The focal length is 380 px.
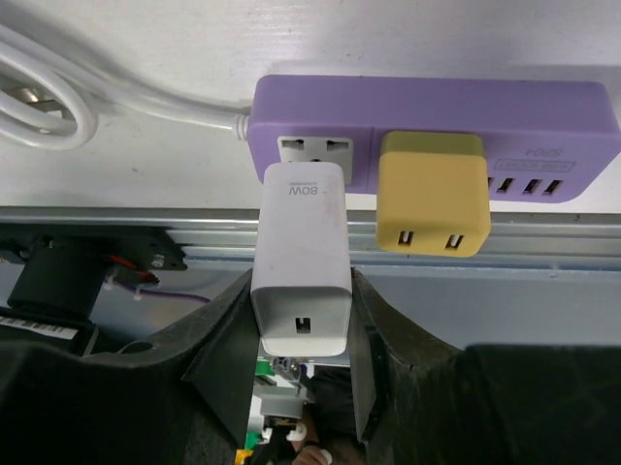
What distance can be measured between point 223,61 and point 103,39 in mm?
53

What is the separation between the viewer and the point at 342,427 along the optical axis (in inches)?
41.90

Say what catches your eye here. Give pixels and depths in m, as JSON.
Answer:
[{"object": "white plug", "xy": [303, 243], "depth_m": 0.125}, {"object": "yellow plug", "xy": [433, 194], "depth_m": 0.139}, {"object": "purple power strip", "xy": [427, 107], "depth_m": 0.160}]

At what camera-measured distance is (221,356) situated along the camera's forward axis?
8.5cm

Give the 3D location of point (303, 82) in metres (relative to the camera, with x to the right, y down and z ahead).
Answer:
(-0.007, -0.067, 0.172)

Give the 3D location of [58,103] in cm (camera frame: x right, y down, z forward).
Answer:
(-12.2, -6.0, 17.7)

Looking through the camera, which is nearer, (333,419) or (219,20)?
(219,20)

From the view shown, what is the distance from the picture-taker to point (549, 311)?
394 mm

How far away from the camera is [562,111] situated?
15.4cm

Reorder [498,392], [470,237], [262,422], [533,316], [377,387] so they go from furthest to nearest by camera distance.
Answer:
[262,422] → [533,316] → [470,237] → [377,387] → [498,392]

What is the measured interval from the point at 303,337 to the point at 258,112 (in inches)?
3.79

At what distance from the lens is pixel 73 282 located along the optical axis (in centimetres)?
31.9

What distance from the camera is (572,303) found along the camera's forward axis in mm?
370

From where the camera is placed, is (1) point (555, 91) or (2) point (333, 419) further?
(2) point (333, 419)

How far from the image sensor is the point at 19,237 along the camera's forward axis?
0.34 metres

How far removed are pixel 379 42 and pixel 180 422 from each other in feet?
0.50

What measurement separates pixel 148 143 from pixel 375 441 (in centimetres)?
21.3

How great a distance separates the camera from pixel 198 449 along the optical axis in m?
0.08
